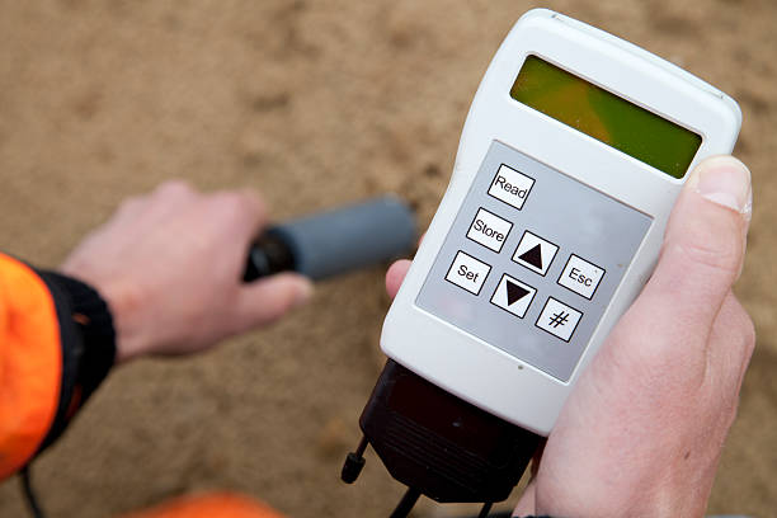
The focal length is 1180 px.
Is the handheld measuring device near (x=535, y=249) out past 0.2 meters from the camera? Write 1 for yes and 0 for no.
1
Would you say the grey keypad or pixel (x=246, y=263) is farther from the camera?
pixel (x=246, y=263)
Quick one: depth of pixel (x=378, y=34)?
0.709 meters
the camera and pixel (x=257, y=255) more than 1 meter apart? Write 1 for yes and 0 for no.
0
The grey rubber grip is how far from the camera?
0.660 meters
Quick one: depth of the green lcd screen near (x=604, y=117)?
0.388 meters
